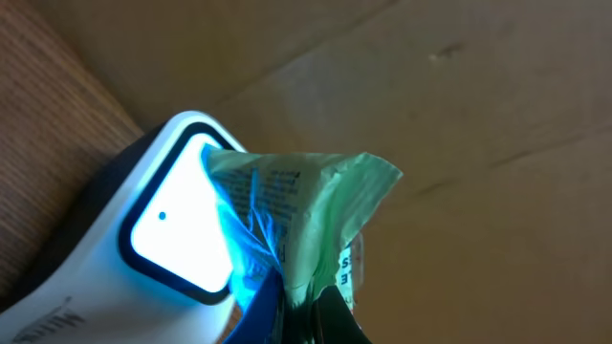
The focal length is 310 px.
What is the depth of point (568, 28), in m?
0.18
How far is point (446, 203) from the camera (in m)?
0.26
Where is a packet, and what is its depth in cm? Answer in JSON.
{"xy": [298, 200], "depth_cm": 8.5}
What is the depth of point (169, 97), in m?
0.25
